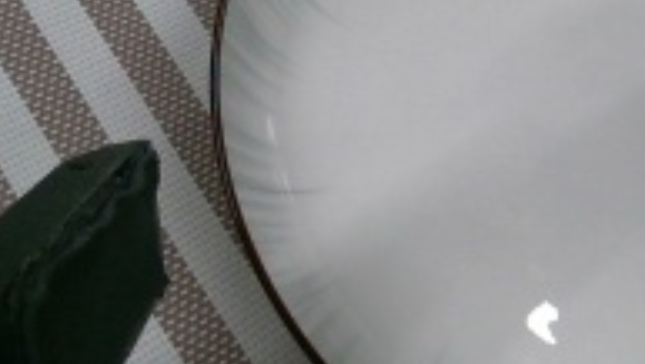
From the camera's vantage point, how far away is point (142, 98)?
0.173 m

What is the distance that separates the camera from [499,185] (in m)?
0.187

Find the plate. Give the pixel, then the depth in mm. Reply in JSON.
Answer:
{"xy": [532, 132], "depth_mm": 194}

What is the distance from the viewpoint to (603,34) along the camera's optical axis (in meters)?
0.205

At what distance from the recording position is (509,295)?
17.8cm

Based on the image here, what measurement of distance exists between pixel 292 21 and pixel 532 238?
0.269ft

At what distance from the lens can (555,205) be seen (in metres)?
0.189

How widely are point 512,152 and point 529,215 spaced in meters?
0.018

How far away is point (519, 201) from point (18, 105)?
0.404 feet

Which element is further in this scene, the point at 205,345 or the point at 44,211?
the point at 205,345

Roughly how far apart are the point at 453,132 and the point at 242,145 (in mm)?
65

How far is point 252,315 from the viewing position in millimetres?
163

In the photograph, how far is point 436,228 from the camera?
0.586 feet

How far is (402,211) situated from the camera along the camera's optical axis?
0.177m

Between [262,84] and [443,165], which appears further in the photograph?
[443,165]

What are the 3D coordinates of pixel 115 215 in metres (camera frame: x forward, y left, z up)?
(0.083, 0.023, -0.004)

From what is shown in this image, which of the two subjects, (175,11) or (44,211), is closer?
(44,211)

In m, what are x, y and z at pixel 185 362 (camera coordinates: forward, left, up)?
(0.157, 0.028, -0.038)
